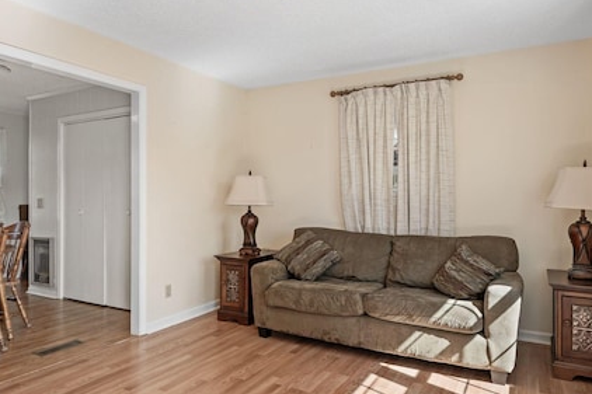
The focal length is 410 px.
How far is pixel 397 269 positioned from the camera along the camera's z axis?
11.2ft

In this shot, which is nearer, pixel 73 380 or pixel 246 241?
pixel 73 380

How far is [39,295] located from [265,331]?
3303mm

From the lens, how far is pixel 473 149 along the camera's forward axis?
3.59m

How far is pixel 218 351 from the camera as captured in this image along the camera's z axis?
10.6ft

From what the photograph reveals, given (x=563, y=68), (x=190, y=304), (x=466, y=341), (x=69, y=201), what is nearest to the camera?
(x=466, y=341)

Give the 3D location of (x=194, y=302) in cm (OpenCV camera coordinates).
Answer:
(-103, 108, 425)

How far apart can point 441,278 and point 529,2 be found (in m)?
2.00

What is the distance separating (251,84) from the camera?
474 cm

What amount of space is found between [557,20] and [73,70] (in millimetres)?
3596

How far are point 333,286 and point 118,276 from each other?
2542 millimetres

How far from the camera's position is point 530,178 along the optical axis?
334 cm

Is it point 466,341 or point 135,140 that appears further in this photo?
point 135,140

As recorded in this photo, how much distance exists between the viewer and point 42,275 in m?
5.24

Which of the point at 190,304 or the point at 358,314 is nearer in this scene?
the point at 358,314

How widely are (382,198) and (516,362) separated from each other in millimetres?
1789

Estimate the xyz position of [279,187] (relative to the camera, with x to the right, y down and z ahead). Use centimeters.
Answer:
(-17, -11, 468)

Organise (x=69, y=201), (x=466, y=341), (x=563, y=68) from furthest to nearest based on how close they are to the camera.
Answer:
(x=69, y=201), (x=563, y=68), (x=466, y=341)

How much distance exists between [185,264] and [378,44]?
278cm

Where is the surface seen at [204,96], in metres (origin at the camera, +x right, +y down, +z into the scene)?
(-0.95, -1.06, 4.38)

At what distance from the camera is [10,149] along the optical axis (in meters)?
6.36

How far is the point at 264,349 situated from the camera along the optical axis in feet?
10.7

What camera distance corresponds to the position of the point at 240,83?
4.70 meters
